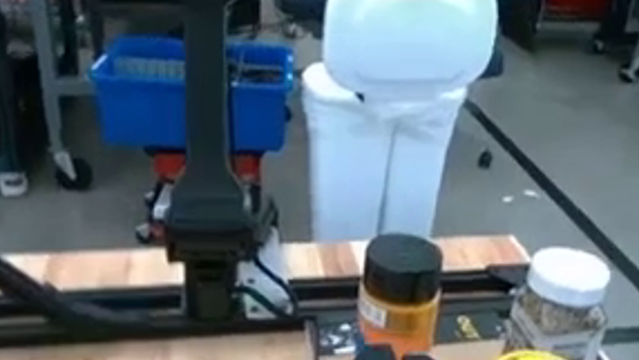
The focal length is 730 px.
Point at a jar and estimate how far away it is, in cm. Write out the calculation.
Location: (559, 316)
Endpoints: (517, 293), (607, 317)
Size in the image = √((607 - 517)² + (317 - 293)²) = 93 px
Actual size ≈ 5.3 cm
Depth = focal length × actual size / size in the image = 730 × 5.3 / 93 = 41.6 cm
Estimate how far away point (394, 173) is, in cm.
206.9
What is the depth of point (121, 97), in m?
2.063
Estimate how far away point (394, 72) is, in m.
1.805
